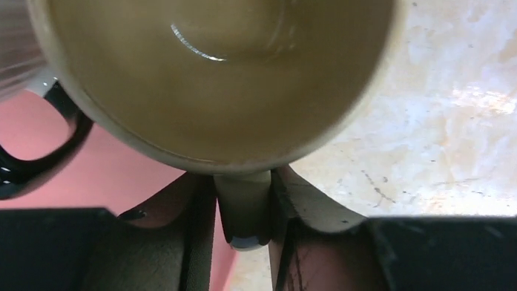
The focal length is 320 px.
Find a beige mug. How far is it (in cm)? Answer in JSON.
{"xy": [216, 36], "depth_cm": 14.9}
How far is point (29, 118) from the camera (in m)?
0.169
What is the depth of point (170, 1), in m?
0.138
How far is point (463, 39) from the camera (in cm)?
16.8
